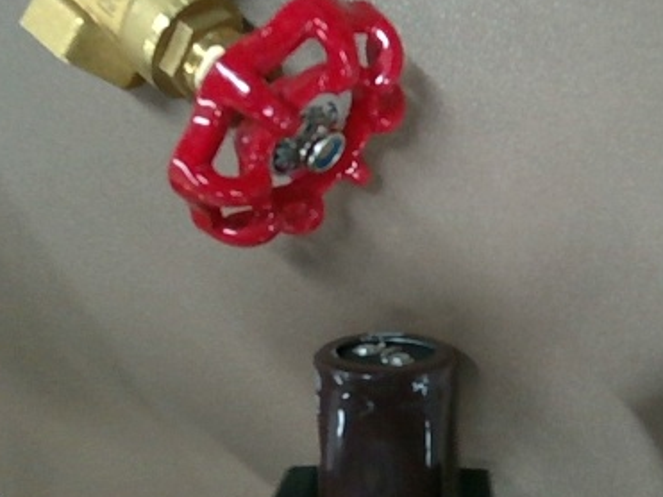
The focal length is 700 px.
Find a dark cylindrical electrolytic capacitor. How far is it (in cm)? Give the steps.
Pixel: (383, 483)
Opposite edges: (320, 488), (451, 488)
Size in pixels = 451 - 320 = 131 px
Real size ≈ 2.8 cm
Depth = focal length · real size / size in pixels = 700 · 2.8 / 131 = 15.0 cm
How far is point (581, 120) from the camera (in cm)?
14.8
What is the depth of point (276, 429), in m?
0.171
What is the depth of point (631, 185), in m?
0.150
